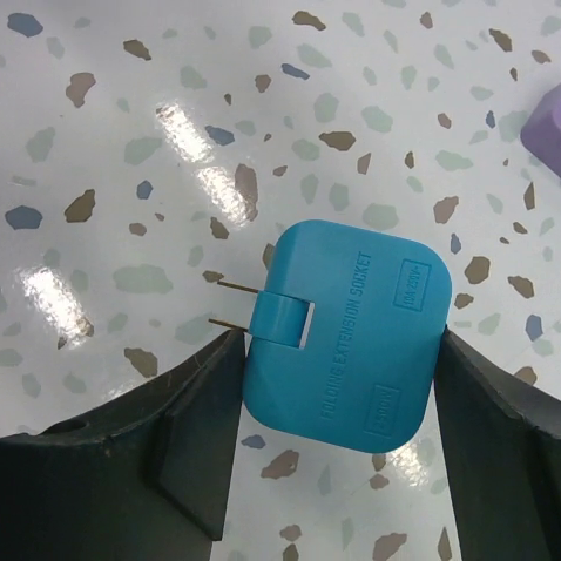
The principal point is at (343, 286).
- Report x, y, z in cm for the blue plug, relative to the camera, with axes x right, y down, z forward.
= 0.2, 2.9, 13.4
